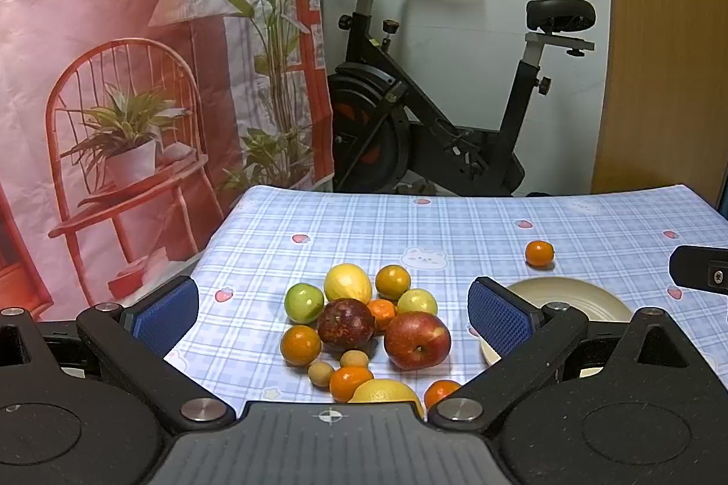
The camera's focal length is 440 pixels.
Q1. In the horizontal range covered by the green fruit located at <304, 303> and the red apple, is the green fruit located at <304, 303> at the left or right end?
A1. Left

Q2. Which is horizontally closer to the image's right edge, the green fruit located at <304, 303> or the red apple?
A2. The red apple

